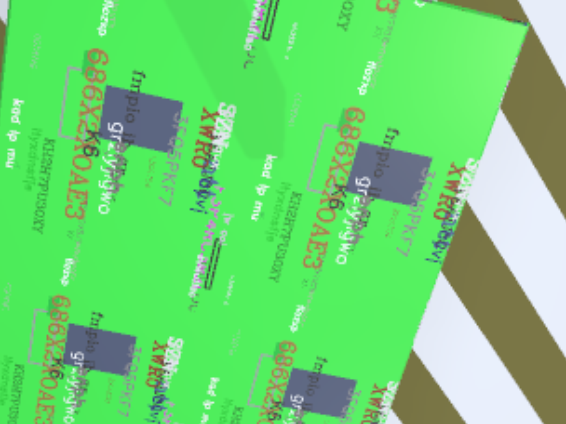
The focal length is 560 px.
Please report the distance between the lens and the box at 198,305. Round it.
12 centimeters
depth from camera for pixel 151,129
Round it.
11 centimeters
I want to know how far the box at 198,305 is from pixel 8,313. Round it.
4 centimeters
Work out how far pixel 375,58 is from the camera's viewpoint. Round it.
12 centimeters
distance camera pixel 390,168
Round it.
12 centimeters
For this image, is pixel 334,106 less than 8 centimeters away from the camera?
nope
distance camera pixel 347,272
Round it.
12 centimeters
Depth reading at pixel 101,423? Round it.
12 centimeters
